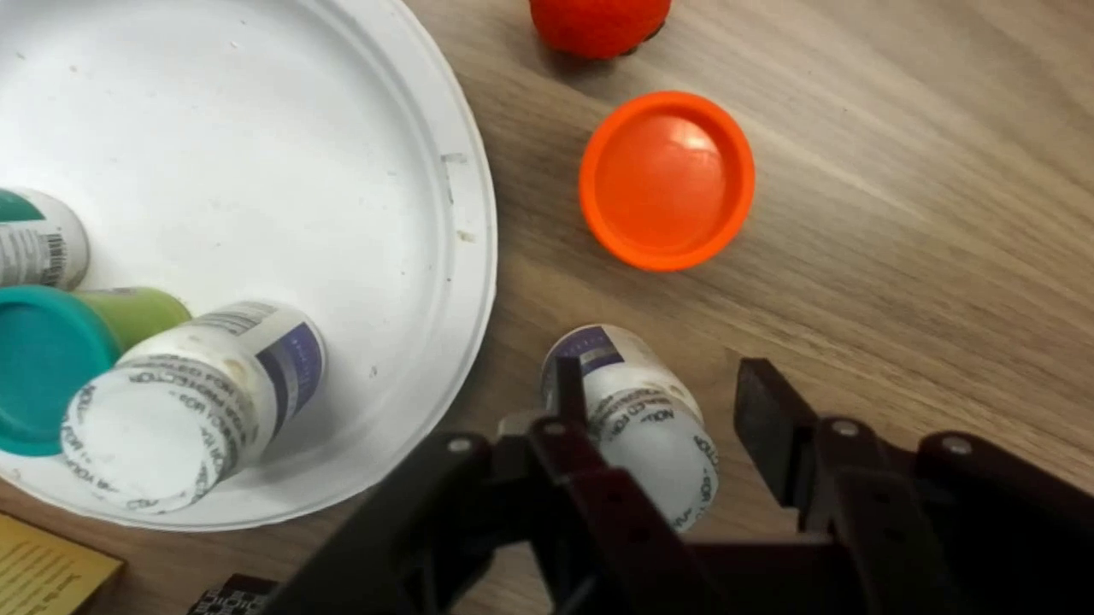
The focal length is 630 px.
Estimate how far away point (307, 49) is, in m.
0.22
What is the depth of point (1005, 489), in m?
0.10
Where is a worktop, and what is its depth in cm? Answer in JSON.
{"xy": [922, 283], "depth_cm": 24.7}
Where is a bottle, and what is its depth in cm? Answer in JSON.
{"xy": [648, 409], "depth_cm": 16.3}
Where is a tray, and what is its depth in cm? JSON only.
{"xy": [360, 205], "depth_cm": 23.0}
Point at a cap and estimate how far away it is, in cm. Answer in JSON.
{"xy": [661, 465], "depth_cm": 16.4}
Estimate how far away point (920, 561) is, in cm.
8.2
